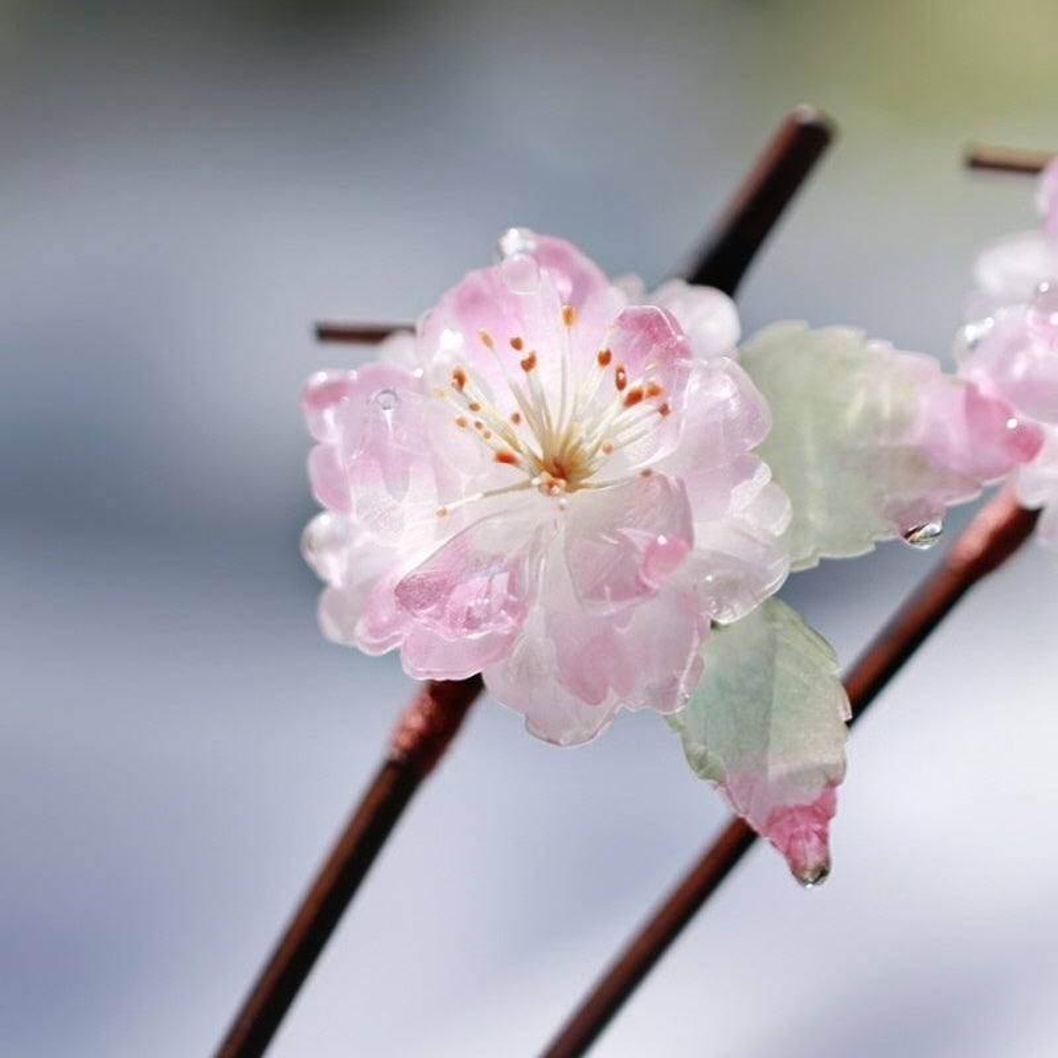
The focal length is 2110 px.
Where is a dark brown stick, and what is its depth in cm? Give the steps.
Location: (761, 201)
Edge pixels: (702, 284), (820, 114)
Apparent size = √((820 − 702)² + (284 − 114)²) = 207 px
True size ≈ 1.4 cm
Distance = focal length × true size / apparent size = 2110 × 1.4 / 207 = 14.3 cm
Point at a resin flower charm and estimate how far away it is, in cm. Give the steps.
Location: (546, 491)
Edge pixels: (308, 527), (769, 475)
Apparent size = √((769 − 308)² + (527 − 475)²) = 464 px
True size ≈ 2.8 cm
Distance = focal length × true size / apparent size = 2110 × 2.8 / 464 = 12.7 cm
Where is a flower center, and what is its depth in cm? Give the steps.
Location: (557, 411)
Edge pixels: (441, 393), (665, 414)
Apparent size = √((665 − 441)² + (414 − 393)²) = 225 px
True size ≈ 1.4 cm
Distance = focal length × true size / apparent size = 2110 × 1.4 / 225 = 13.1 cm
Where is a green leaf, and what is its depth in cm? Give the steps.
Location: (771, 729)
Edge pixels: (750, 615), (800, 880)
Apparent size = √((800 − 750)² + (880 − 615)²) = 270 px
True size ≈ 1.7 cm
Distance = focal length × true size / apparent size = 2110 × 1.7 / 270 = 13.3 cm
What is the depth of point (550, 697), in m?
0.127
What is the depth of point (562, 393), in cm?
13.5
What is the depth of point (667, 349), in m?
0.129
